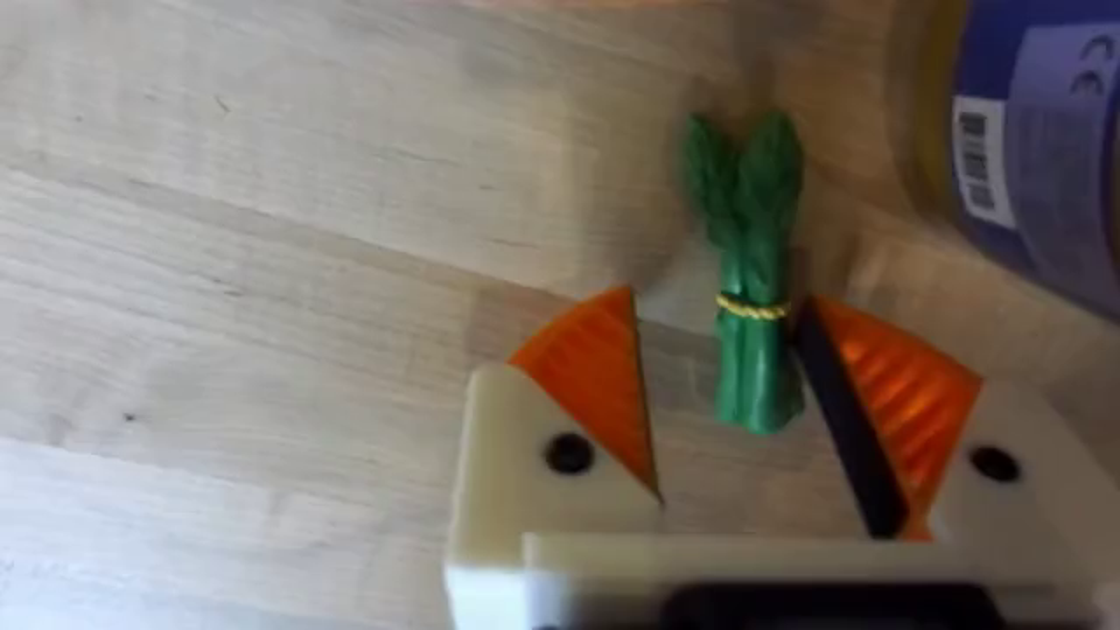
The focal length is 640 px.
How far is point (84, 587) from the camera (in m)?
0.21
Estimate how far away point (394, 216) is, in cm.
19.6
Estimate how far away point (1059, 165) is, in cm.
13.5
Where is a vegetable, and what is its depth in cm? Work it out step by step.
Location: (749, 280)
Endpoints: (741, 143), (755, 432)
Span in pixels = sqrt((755 - 741)^2 + (432 - 143)^2) = 289 px
Real span: about 9.3 cm
Depth = focal length * real span / span in pixels = 640 * 9.3 / 289 = 20.6 cm
